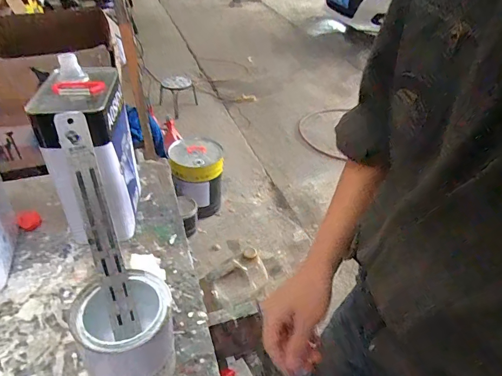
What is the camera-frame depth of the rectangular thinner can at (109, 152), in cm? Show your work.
Edges: (75, 57), (115, 230)
True span parallel to the image plane ≈ 31.1 cm
Span in the image = √((115 − 75)² + (230 − 57)²) = 178 px
Focal length ≈ 360 px
Distance = focal length × true span ÷ span in the image = 360 × 31.1 ÷ 178 = 62.9 cm
